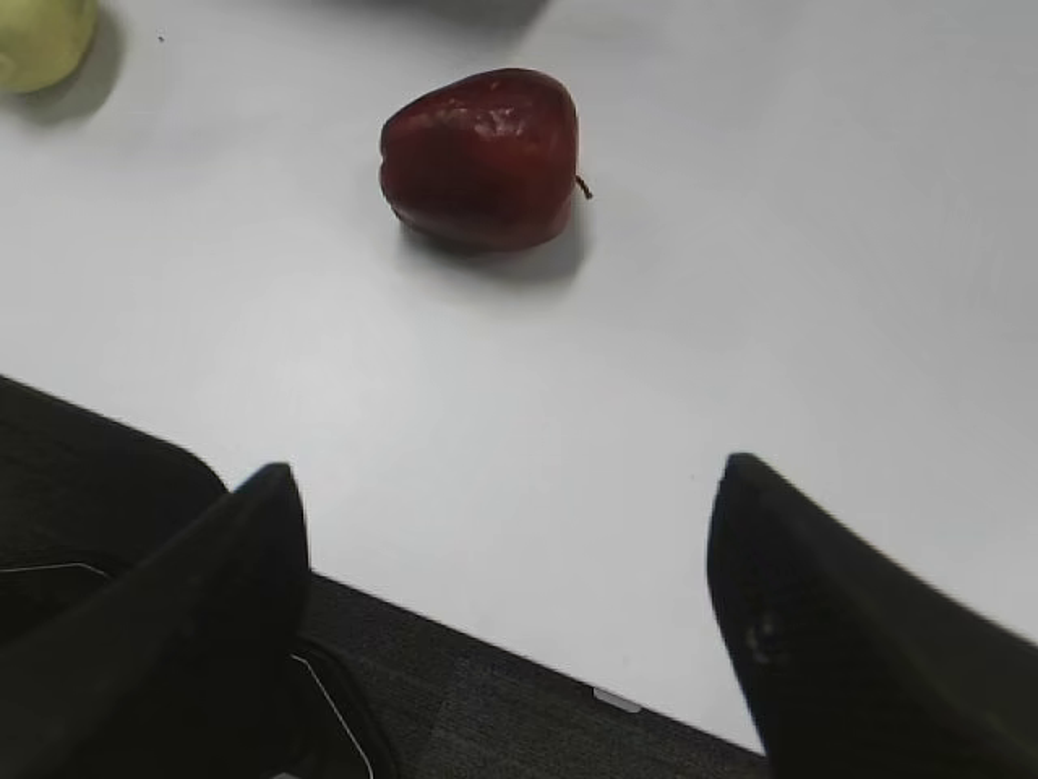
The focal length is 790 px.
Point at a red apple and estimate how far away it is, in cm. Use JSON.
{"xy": [479, 158], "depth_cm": 29.5}
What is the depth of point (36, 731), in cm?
6.1
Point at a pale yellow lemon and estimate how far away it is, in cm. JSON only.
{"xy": [41, 36], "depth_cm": 32.6}
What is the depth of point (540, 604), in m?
0.30
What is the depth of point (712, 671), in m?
0.30
